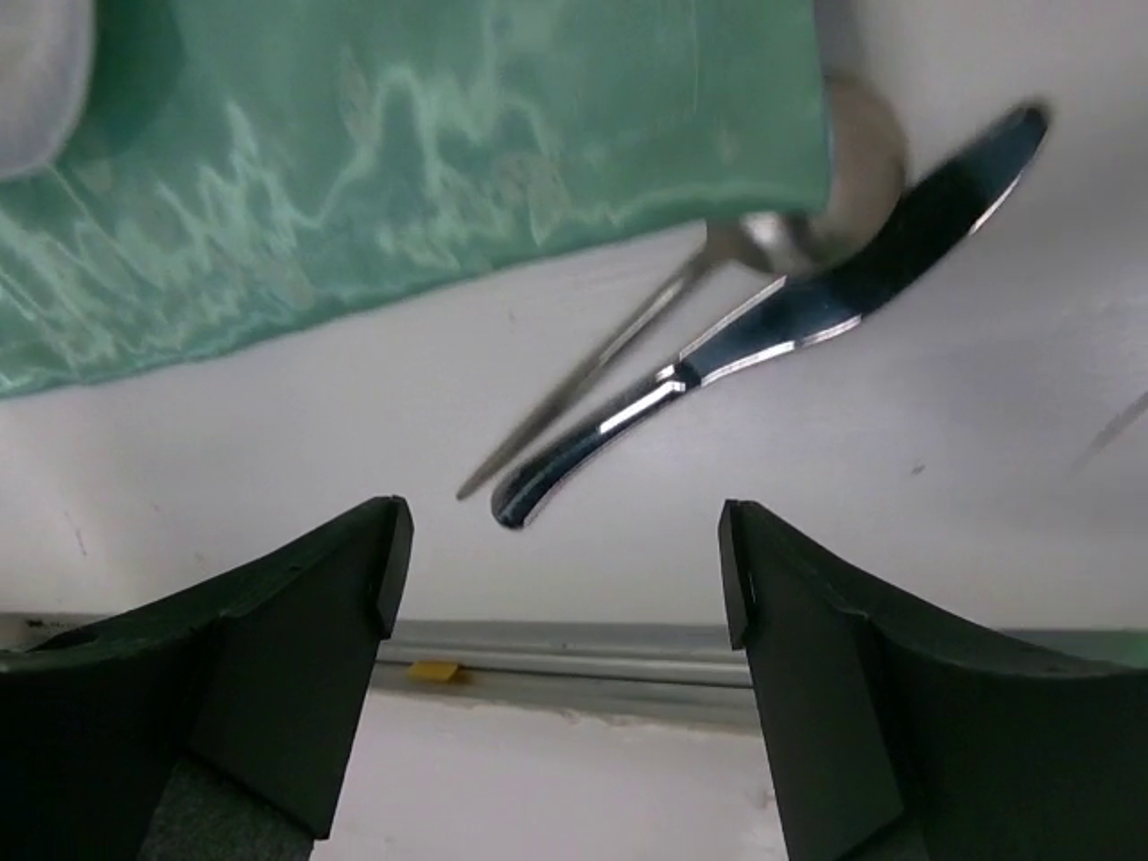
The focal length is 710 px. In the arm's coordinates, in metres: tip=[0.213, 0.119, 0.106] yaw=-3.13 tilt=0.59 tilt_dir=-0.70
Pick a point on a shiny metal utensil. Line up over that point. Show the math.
Shiny metal utensil: pixel (946, 207)
Where the gripper would land: (707, 361)
Error right in the image ≈ 0.058 m
Error up in the image ≈ 0.052 m
Image right, in the arm's axes = (cos(yaw), sin(yaw)) = (cos(-3.13), sin(-3.13)) = (-1.000, -0.012)
Image up, in the arm's axes = (-sin(yaw), cos(yaw)) = (0.012, -1.000)
Move = error right × image right + error up × image up = 0.058 × (-1.000, -0.012) + 0.052 × (0.012, -1.000) = (-0.057, -0.053) m
Target = tip + move = (0.213, 0.119) + (-0.057, -0.053) = (0.156, 0.066) m
Length of the move = √((-0.057)² + (-0.053)²) = 0.078 m
Lined up to begin with (within 0.02 m)? 0.078 ≥ 0.02, so no
